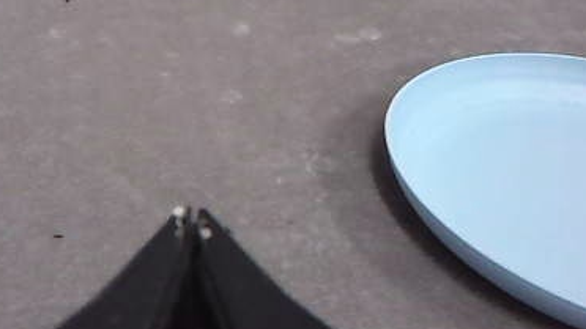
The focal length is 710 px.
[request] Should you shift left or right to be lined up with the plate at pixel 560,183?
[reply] Right
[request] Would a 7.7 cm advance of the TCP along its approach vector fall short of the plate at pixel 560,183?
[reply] Yes
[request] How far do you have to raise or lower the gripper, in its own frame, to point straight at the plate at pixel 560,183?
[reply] 8.7 cm down
